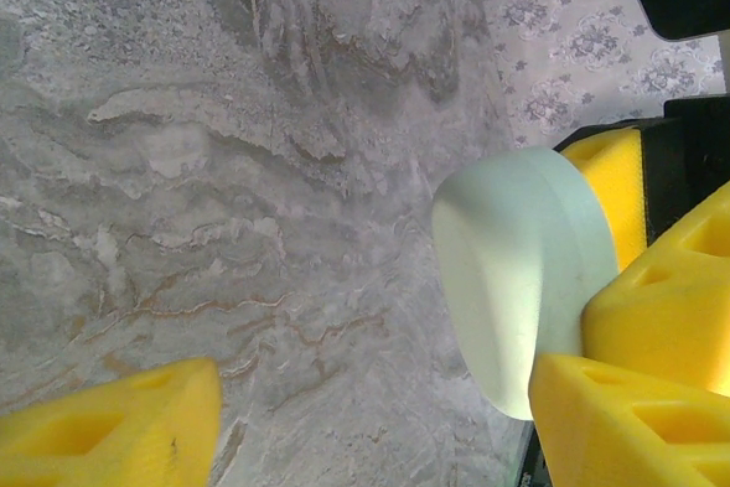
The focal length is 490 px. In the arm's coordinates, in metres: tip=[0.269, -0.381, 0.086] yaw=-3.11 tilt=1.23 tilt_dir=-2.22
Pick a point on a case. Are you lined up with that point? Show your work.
Case: pixel (523, 273)
Where the gripper would land if lowered straight down: (146, 383)
Error right in the image ≈ 0.003 m
Error up in the image ≈ 0.019 m
Image right, in the arm's axes = (cos(yaw), sin(yaw)) = (cos(-3.11), sin(-3.11)) = (-1.000, -0.032)
Image up, in the arm's axes = (-sin(yaw), cos(yaw)) = (0.032, -1.000)
Move = error right * image right + error up * image up = 0.003 * (-1.000, -0.032) + 0.019 * (0.032, -1.000) = (-0.002, -0.019) m
Goal = tip + move = (0.269, -0.381) + (-0.002, -0.019) = (0.267, -0.400) m
Distance to move = sqrt((-0.002)^2 + (-0.019)^2) = 0.019 m
Lined up (within 0.02 m)? 0.019 < 0.02, so yes
